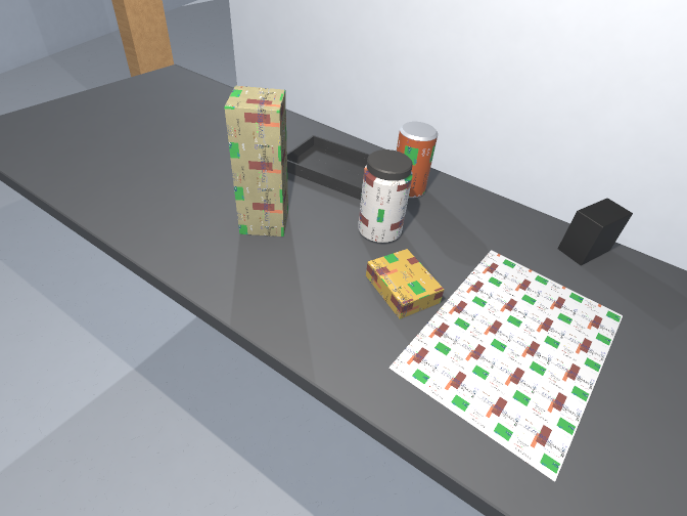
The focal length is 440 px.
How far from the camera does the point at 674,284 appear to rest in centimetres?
68.7

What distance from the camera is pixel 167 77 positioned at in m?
1.14

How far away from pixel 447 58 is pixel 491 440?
82.4 cm

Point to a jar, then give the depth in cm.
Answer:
(384, 195), 64.6 cm

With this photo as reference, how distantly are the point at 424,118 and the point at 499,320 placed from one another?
0.66 meters

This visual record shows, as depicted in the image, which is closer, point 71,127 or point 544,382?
point 544,382

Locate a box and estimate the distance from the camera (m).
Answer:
(259, 159), 0.617 m

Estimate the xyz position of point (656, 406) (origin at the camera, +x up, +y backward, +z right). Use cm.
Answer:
(-18.0, -52.2, 37.8)

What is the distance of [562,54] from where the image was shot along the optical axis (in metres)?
0.85

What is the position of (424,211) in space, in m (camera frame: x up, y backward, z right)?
(0.083, -0.787, 0.145)

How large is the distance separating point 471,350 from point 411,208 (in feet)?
1.01

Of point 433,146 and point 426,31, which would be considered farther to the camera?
point 426,31

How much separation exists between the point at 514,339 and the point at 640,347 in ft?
0.57

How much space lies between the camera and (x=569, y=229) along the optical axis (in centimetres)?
70.1

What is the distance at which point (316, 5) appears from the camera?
1.11 metres

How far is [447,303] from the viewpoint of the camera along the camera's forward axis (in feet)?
2.05

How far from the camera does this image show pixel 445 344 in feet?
1.88

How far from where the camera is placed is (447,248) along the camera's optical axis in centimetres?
71.6

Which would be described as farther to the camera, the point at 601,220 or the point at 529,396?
the point at 601,220
